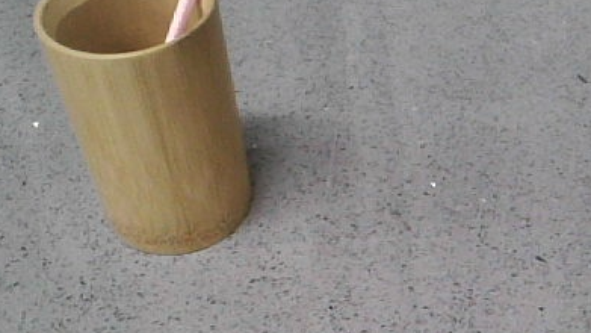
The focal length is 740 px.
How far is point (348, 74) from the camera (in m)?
0.522
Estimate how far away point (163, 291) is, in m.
0.383
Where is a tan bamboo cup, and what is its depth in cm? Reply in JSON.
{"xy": [150, 112], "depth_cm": 32.9}
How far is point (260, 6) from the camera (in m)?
0.581
